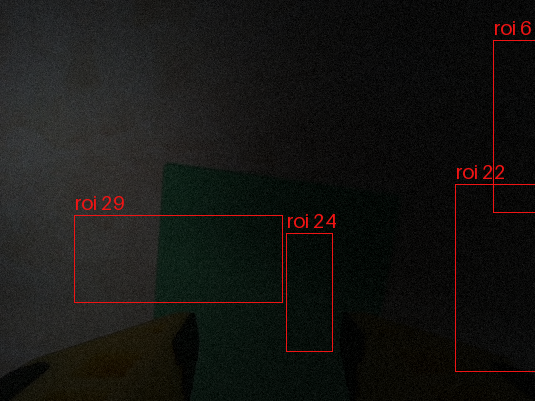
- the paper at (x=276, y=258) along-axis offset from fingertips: 1.4 inches
